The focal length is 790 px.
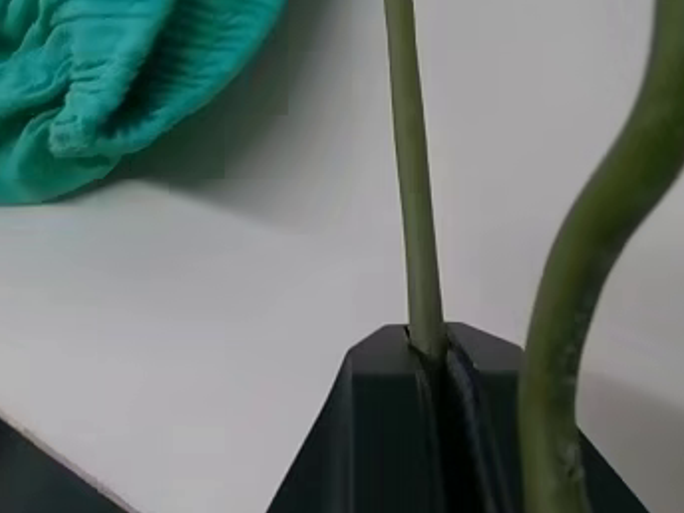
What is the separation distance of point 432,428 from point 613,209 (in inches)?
1.04

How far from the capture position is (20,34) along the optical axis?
0.171 m

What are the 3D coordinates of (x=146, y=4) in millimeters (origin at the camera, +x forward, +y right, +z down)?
(156, -39, -50)

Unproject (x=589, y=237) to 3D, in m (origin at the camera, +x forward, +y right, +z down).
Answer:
(0.056, 0.018, -0.001)

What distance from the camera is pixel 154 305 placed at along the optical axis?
0.513ft

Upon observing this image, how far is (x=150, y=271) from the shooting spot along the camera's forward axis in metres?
0.158

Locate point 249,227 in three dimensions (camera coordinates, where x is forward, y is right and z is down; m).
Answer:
(0.153, -0.018, -0.005)

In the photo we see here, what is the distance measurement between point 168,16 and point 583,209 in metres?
0.124

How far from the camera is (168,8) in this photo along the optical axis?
157 mm

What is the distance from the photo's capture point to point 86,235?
0.545 ft

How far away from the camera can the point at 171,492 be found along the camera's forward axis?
146 mm

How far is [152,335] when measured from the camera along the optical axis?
0.509ft

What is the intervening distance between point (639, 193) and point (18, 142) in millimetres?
145

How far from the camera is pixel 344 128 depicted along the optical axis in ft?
0.502

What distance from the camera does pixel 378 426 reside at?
2.68 inches

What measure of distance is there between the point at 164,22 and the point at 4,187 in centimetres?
5.3
